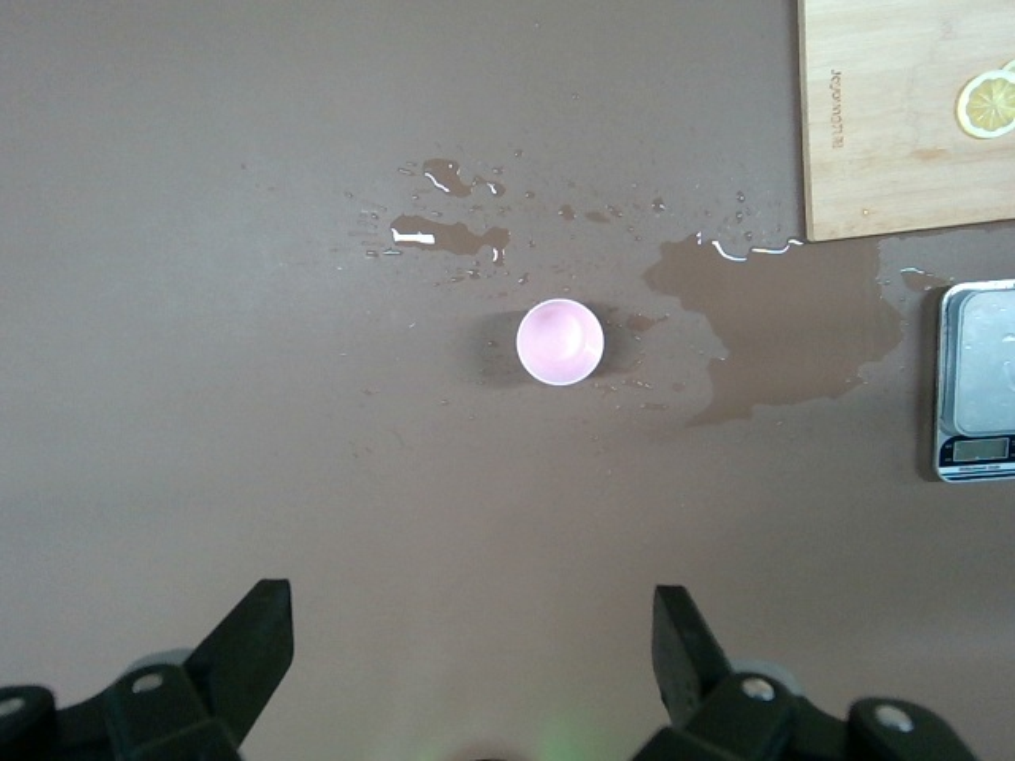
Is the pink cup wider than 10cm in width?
no
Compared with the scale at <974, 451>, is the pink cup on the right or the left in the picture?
left
